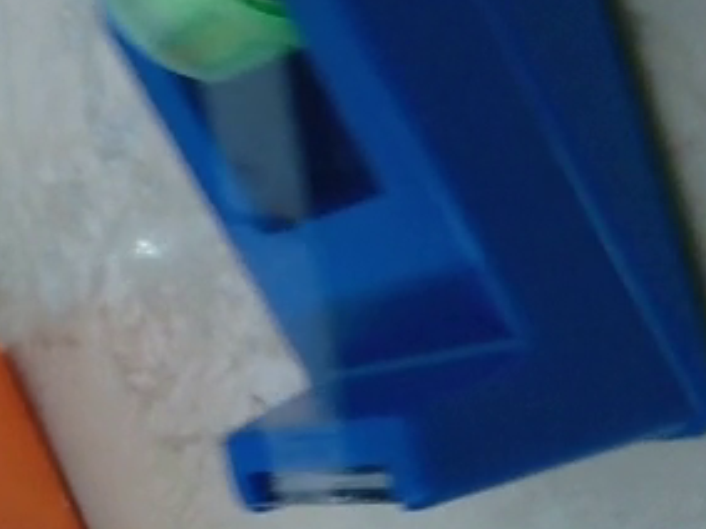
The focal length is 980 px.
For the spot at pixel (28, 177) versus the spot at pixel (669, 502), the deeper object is the spot at pixel (28, 177).
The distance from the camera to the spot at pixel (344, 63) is 14cm.
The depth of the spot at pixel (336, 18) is 13cm.
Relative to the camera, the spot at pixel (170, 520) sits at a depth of 31cm.
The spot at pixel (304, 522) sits 26cm from the camera.
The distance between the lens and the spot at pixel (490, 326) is 15cm.
